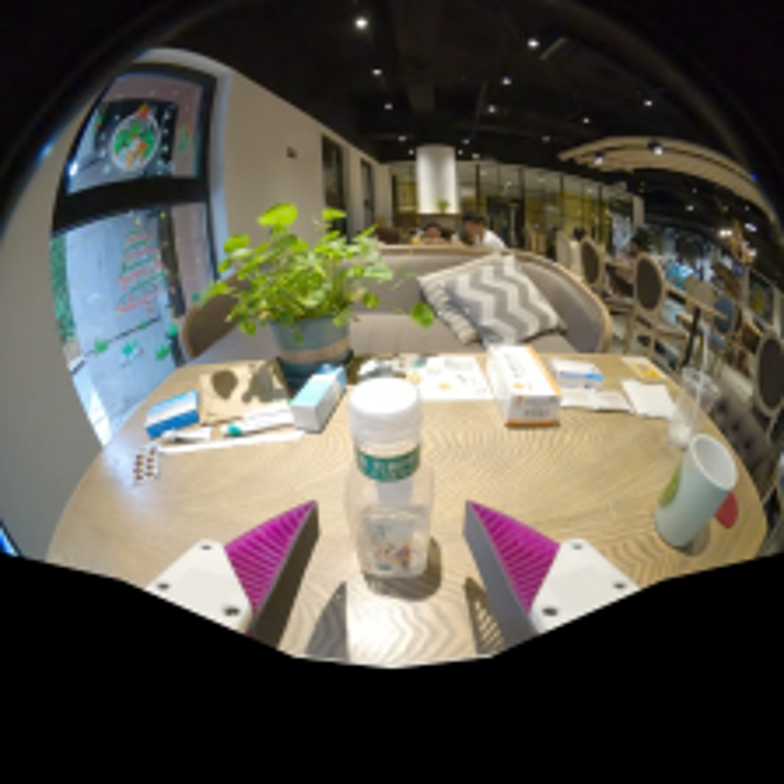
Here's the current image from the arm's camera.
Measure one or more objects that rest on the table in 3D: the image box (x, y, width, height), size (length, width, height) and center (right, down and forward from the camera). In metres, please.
clear plastic bottle: [346, 378, 88, 200], [0.053, 0.049, 0.161], [0.000, 0.076, 0.195] m

